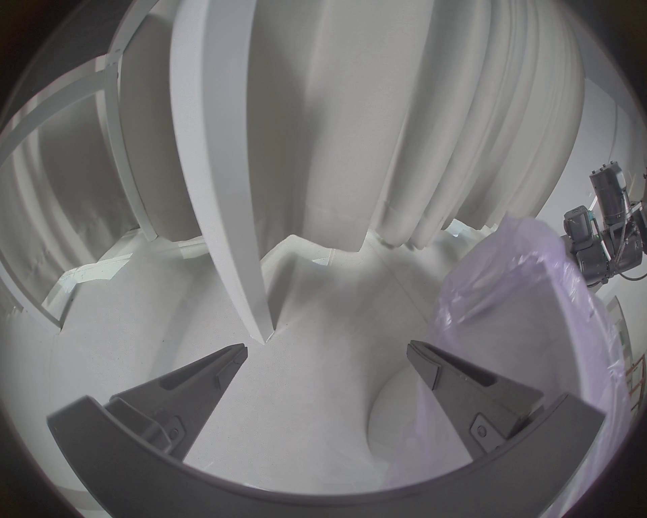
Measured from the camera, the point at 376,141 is 207 millimeters away.
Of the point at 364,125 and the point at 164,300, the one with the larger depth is the point at 164,300.
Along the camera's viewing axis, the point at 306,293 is 304 millimeters out.
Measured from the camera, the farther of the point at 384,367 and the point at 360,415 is the point at 384,367.
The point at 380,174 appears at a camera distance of 240 millimeters.
